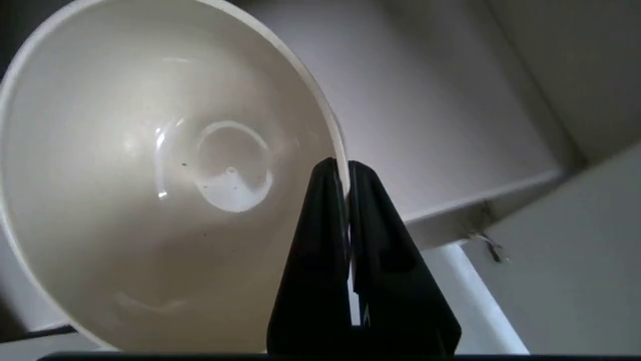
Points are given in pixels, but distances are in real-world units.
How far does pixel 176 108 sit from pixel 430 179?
6.56 inches

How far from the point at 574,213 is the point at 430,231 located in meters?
0.28

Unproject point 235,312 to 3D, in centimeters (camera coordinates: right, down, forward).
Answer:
(-3.9, 6.4, 15.7)

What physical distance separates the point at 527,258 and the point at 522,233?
33mm

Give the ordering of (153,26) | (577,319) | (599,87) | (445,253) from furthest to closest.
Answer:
(445,253) → (577,319) → (599,87) → (153,26)

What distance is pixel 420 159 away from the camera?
232mm

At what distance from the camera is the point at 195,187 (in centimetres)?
18.6

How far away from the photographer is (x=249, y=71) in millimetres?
151

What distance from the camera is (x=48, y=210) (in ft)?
0.49

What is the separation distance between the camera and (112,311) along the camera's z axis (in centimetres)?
14.9

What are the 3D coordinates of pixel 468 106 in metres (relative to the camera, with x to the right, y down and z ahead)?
(0.108, -0.052, 0.234)

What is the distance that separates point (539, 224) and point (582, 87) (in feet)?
0.43

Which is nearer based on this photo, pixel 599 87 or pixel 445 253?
pixel 599 87

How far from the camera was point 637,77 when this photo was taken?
166 millimetres

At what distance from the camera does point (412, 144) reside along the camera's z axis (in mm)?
234

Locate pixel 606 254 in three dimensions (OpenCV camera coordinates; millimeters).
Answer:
(200, 52, 224)

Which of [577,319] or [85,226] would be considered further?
[577,319]

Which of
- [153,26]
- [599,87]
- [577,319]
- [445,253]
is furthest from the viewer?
[445,253]

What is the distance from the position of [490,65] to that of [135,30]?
228 millimetres

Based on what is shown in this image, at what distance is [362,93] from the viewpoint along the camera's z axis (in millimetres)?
248

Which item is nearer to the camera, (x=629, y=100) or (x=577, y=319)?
(x=629, y=100)

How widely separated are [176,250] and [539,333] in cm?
41.5

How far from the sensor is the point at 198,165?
0.18 meters
